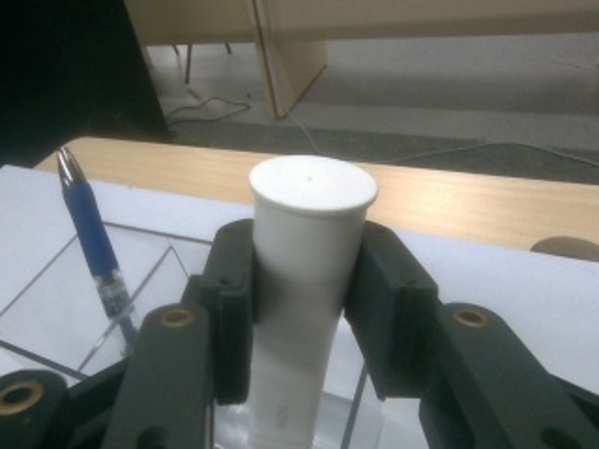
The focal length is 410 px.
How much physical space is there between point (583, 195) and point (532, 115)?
1.465 metres

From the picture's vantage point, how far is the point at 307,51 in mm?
1893

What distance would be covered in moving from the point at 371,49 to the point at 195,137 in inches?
43.25

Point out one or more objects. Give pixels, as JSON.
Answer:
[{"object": "white capped marker", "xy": [309, 234]}]

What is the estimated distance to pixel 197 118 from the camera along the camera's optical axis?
1.892 metres

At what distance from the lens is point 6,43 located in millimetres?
930

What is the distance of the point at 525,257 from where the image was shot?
25.4 centimetres

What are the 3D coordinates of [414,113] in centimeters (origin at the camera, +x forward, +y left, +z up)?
(169.0, -46.1, 45.1)

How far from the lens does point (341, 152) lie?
1.559 metres

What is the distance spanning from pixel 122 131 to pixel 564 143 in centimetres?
146.1

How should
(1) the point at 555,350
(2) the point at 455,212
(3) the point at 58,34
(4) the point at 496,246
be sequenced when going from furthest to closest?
(3) the point at 58,34
(2) the point at 455,212
(4) the point at 496,246
(1) the point at 555,350

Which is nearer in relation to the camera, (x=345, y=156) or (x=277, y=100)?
(x=345, y=156)

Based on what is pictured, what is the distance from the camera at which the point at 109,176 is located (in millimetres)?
426

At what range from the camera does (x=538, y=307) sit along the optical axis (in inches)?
9.00

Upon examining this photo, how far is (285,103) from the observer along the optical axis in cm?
178.8

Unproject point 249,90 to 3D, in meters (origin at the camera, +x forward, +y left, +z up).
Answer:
(2.013, 0.250, 0.667)

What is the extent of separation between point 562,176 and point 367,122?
27.49 inches

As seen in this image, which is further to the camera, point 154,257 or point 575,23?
point 575,23
